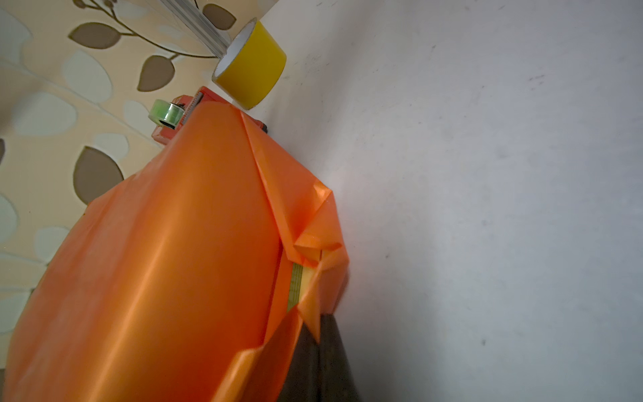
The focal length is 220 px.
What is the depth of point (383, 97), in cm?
14.9
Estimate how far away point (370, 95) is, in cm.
15.9
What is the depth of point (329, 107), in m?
0.186
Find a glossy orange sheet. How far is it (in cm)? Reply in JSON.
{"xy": [155, 317], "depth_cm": 6.2}
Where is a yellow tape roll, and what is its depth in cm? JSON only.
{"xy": [248, 70], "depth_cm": 26.0}
